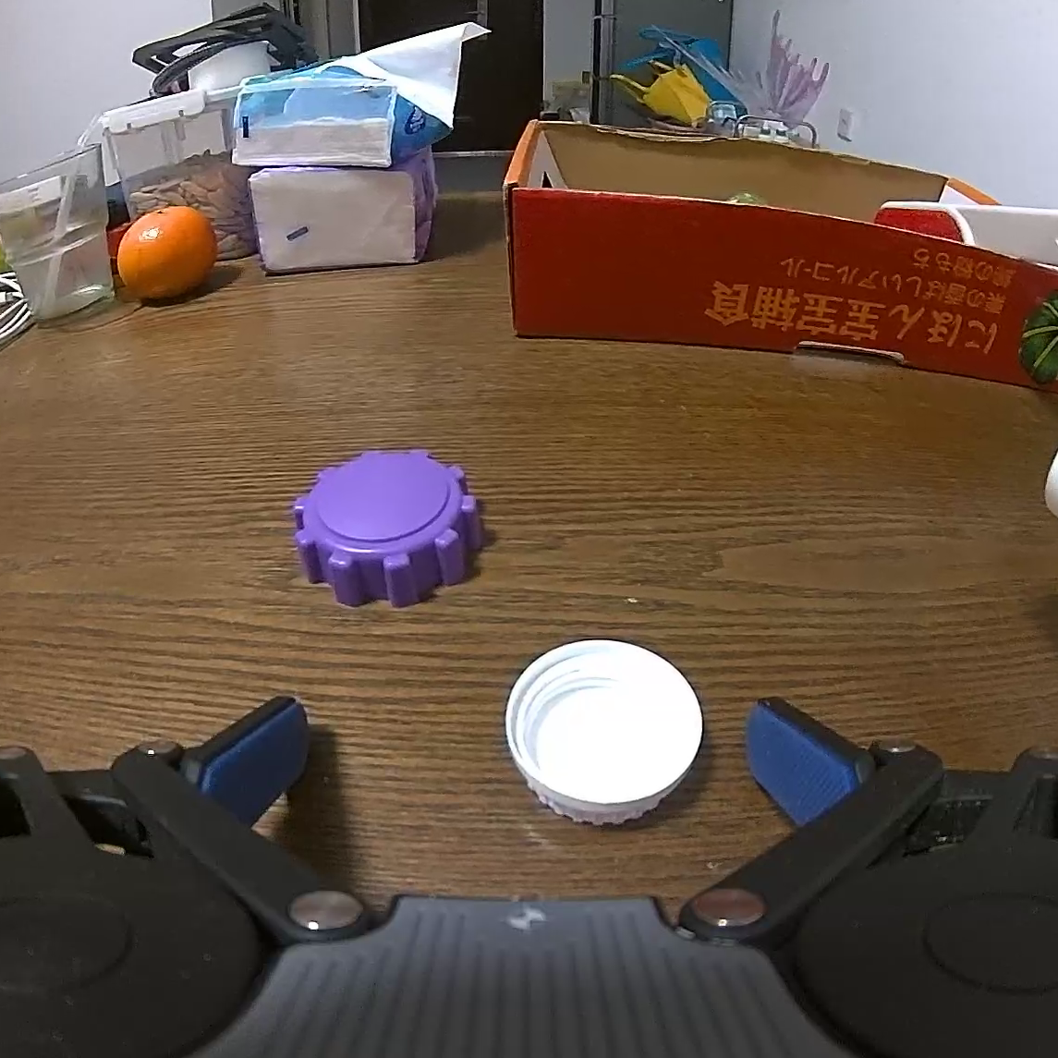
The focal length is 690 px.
In this photo, with respect to the orange at (165, 253), does the purple lid at (386, 525) appear left or right?
a: right b: left
a

Measured from the camera, is the purple lid at (386, 525) farther or closer than the orange at (165, 253)?
a: farther b: closer
b

As seen in the frame, should the orange at (165, 253) be carried up or down to reach the purple lid at (386, 525)?
a: up b: down
b

Does the purple lid at (386, 525) measure over 40 millimetres across?
a: No b: Yes
b

